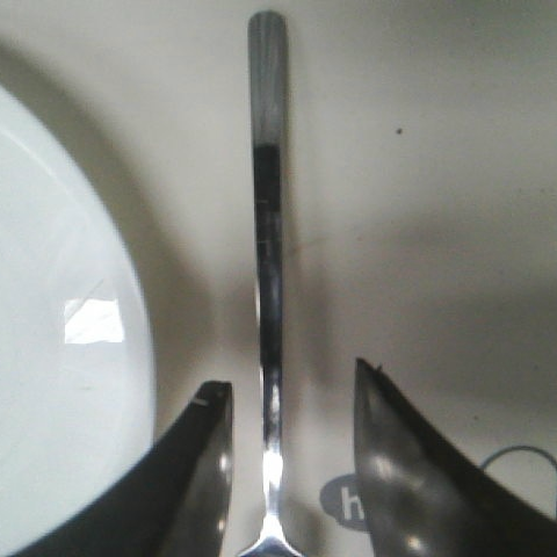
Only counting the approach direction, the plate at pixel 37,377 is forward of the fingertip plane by 4.6 cm.
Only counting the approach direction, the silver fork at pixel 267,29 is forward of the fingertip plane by 6.2 cm.
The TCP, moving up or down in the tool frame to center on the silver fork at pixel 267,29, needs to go 7.6 cm up.
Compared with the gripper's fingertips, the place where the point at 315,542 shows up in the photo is lower.
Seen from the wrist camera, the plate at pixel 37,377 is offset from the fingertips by 7.5 cm to the left.
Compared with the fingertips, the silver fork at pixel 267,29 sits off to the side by 0.8 cm to the left.
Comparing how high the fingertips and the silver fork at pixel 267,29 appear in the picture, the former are lower.
